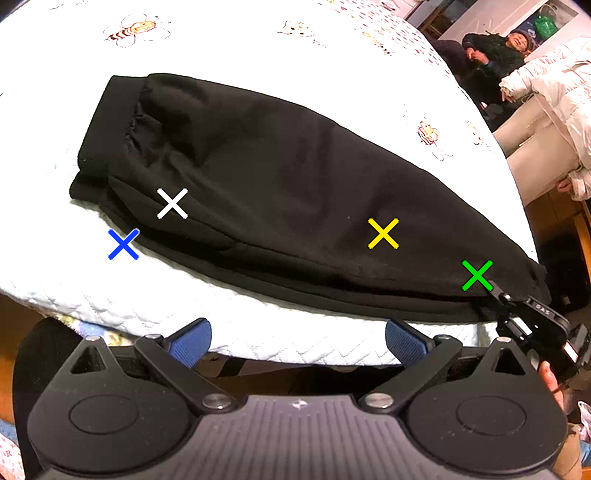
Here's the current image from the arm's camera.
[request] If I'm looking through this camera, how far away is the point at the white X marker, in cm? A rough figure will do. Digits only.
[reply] 18
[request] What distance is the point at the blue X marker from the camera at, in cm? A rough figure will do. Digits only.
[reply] 19
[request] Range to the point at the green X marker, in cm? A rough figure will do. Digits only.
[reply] 37
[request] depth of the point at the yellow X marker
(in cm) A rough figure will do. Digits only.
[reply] 31
